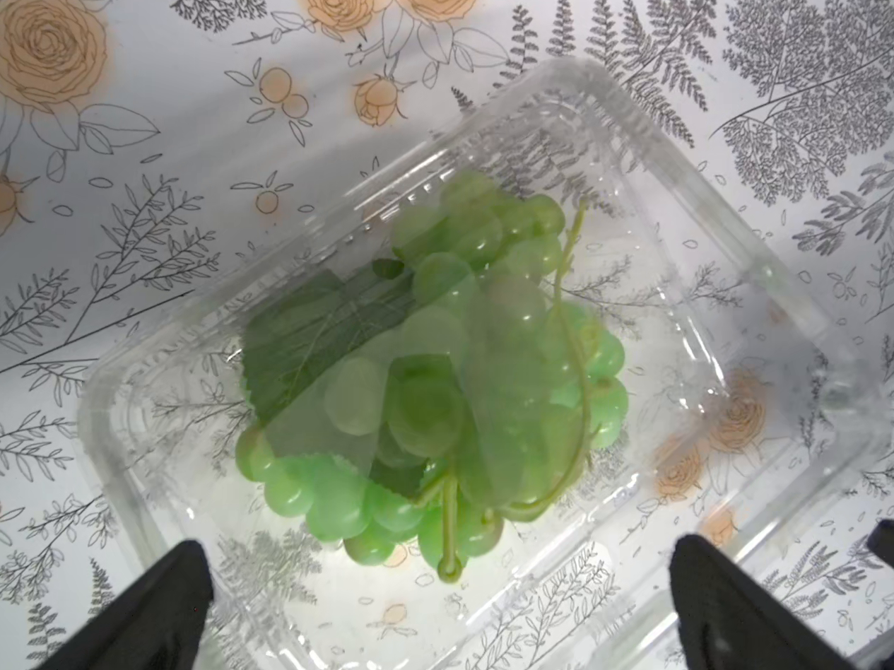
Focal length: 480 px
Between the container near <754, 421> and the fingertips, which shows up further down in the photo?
the fingertips
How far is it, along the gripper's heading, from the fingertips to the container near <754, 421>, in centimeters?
12.5
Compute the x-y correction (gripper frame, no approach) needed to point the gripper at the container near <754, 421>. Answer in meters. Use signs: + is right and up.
0.162, -0.078
